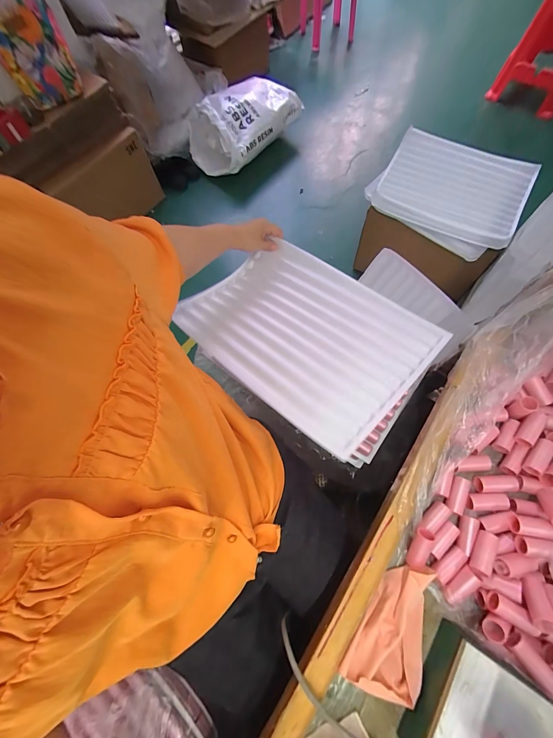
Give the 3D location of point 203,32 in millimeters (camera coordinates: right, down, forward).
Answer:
(-365, -1689, 1444)

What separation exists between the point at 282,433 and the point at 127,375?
0.493 meters

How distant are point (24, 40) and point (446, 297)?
1.533 m

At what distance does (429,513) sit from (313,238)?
4.937 feet

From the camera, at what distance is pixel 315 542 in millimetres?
423

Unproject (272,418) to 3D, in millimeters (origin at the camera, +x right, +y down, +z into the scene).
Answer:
(-9, 115, 675)

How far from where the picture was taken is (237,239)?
56.9 centimetres

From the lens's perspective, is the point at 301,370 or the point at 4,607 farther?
the point at 301,370

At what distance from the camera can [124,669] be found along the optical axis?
0.946 ft

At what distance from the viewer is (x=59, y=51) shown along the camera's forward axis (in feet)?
3.234

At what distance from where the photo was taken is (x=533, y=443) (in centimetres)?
37.8

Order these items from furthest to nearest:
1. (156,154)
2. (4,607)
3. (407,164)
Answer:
(156,154) > (407,164) > (4,607)

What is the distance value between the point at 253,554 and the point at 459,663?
0.234m

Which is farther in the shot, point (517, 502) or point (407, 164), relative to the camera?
point (407, 164)

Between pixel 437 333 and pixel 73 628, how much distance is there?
1.865 ft

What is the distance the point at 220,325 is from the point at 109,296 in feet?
1.158

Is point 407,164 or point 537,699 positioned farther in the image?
point 407,164

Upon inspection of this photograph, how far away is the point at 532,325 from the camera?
1.237ft

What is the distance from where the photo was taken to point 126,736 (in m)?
0.483

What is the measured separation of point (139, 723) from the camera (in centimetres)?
49.4

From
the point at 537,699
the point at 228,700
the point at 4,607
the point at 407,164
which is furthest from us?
the point at 407,164

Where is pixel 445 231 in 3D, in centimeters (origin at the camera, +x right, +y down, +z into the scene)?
(56.7, -45.9, 96.5)

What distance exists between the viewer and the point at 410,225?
3.322ft
